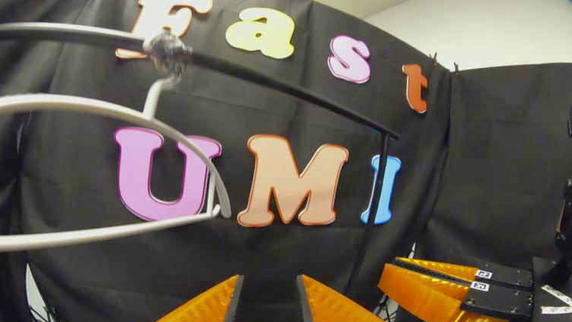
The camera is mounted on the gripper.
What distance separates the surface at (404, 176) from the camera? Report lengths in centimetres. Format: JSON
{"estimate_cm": 74.1}
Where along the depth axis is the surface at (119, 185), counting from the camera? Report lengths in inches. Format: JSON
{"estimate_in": 19.9}
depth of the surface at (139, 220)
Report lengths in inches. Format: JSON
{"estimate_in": 20.8}
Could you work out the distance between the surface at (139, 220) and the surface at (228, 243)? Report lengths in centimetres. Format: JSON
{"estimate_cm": 24.7}
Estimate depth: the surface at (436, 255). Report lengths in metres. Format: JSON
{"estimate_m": 0.672}
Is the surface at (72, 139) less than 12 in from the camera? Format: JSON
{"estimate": false}
